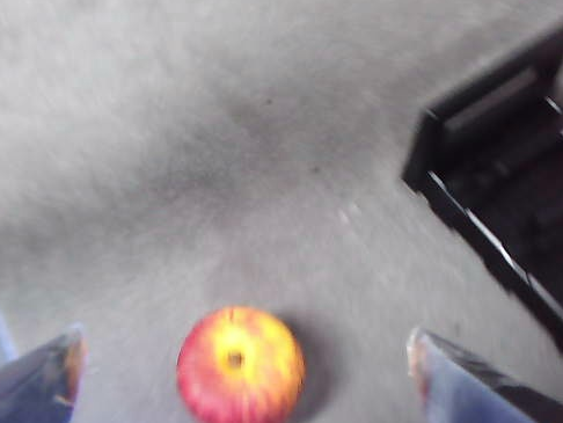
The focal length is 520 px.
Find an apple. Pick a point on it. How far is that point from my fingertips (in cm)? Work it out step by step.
Where the fingertips would meet: pixel (249, 343), depth: about 13.4 cm
Apple: pixel (241, 370), depth: about 27.1 cm
Forward = object depth - fingertip depth = 27.1 - 13.4 = 13.7 cm
Right of the fingertips: about -0.4 cm
Down from the fingertips: about 4.0 cm
Distance = sqrt(forward^2 + right^2 + down^2) = sqrt(13.7^2 + (-0.4)^2 + 4.0^2) = 14.3 cm
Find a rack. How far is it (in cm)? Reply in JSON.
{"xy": [520, 187], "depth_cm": 34.1}
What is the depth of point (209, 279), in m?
0.362
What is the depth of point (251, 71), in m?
0.432
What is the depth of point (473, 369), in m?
0.093
